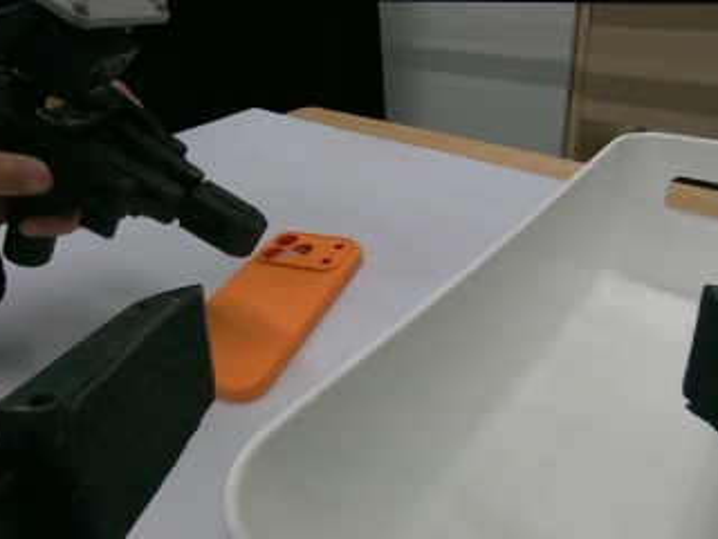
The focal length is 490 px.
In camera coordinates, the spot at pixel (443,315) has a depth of 0.17 m.
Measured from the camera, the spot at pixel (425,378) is 0.17 m away.
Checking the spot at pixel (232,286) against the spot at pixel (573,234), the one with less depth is the spot at pixel (573,234).
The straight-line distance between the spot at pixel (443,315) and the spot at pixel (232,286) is 0.20 m.
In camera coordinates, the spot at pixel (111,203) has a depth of 0.24 m.
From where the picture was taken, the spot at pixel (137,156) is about 0.27 m away.
